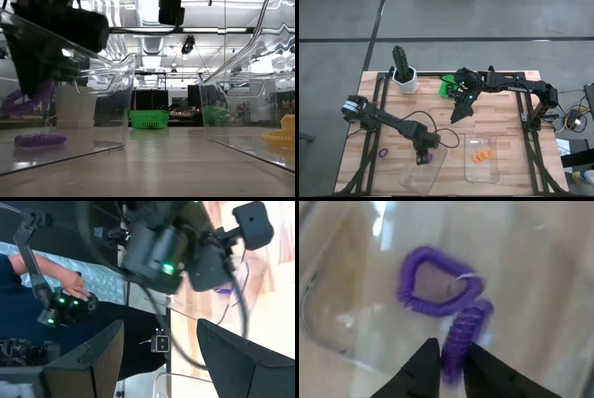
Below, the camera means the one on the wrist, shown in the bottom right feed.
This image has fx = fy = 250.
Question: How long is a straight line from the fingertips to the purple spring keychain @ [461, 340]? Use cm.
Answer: 1.3

